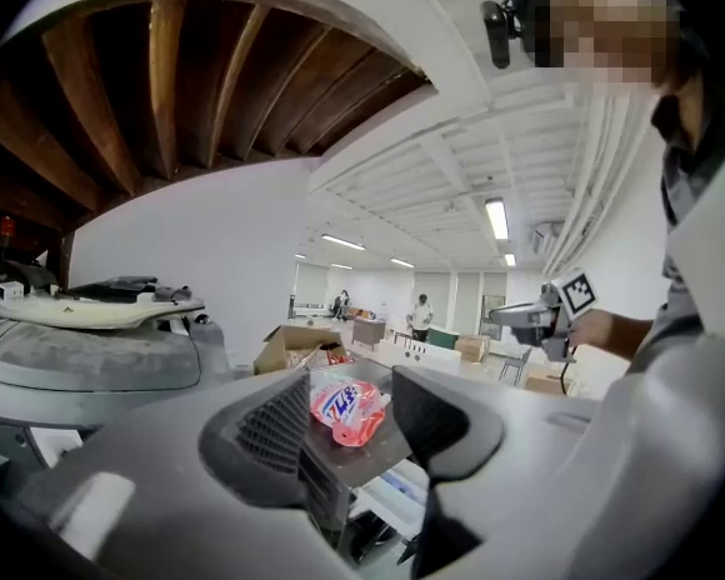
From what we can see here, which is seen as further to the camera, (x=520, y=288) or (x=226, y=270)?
(x=520, y=288)

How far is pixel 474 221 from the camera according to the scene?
2729 mm

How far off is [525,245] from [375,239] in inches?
130.25

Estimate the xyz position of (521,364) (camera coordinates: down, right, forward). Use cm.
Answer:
(161.6, 337.9, 322.8)

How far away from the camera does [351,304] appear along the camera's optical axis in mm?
6062

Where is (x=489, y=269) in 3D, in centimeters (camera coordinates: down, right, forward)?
(-58.2, 382.6, 509.1)

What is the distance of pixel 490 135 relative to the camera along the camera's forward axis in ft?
3.674

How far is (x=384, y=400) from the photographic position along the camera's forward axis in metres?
0.429

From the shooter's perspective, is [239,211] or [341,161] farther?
[341,161]

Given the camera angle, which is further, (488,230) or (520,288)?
(520,288)

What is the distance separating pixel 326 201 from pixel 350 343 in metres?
3.576

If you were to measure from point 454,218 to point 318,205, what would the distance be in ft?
7.435

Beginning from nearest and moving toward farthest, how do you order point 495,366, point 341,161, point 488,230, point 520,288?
point 341,161, point 488,230, point 495,366, point 520,288

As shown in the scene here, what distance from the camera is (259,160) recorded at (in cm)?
117.9

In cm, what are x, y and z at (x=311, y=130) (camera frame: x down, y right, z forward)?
(-121.2, -37.7, 112.7)

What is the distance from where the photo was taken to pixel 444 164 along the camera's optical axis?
1374 millimetres

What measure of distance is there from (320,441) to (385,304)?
18.147 ft

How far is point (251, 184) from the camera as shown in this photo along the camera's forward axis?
121.7 centimetres

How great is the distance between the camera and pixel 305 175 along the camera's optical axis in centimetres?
158.1

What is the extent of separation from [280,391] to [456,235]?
4.018 m

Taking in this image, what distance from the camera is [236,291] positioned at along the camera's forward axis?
4.114ft

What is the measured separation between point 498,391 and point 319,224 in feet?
13.431

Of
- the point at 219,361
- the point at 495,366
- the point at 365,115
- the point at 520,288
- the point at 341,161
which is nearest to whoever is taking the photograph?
the point at 219,361
